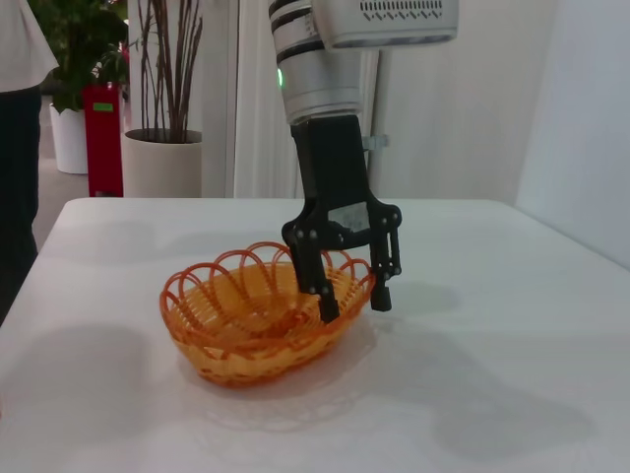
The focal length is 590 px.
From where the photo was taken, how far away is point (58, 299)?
482 millimetres

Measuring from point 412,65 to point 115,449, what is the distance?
4.458ft

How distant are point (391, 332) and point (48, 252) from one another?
335 millimetres

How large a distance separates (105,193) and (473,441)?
284.3 cm

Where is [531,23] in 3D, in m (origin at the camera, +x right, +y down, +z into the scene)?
(0.357, -0.366, 1.026)

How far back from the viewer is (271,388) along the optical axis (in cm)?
38.4

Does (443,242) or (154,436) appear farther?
(443,242)

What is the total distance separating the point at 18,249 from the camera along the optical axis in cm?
123.6

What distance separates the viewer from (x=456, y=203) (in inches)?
33.65

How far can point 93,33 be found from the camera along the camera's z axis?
266.4cm

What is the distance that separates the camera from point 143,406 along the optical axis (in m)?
0.36

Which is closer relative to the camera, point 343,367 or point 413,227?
point 343,367

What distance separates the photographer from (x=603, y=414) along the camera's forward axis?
384 mm

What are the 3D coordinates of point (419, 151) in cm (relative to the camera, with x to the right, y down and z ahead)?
(24.6, -21.6, 149.2)

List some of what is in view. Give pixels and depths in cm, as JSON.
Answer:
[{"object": "person", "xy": [19, 148], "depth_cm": 112.4}, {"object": "basket", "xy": [247, 325], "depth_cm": 45.6}]

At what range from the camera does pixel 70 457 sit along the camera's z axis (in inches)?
12.31

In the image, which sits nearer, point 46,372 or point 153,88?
point 46,372

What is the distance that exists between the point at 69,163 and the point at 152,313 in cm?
289.5
